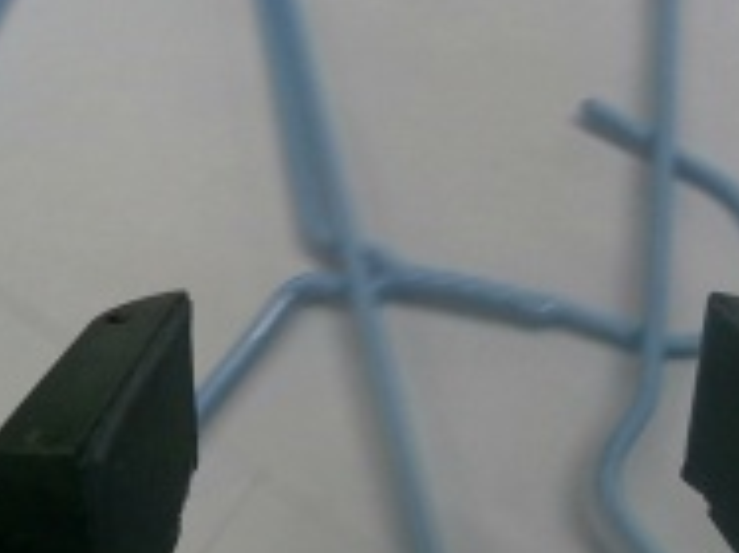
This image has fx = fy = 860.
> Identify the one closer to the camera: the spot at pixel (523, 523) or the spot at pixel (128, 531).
The spot at pixel (128, 531) is closer.
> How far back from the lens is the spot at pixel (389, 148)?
Around 20.3 centimeters.
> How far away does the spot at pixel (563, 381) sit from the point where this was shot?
I'd estimate 17.5 centimeters.
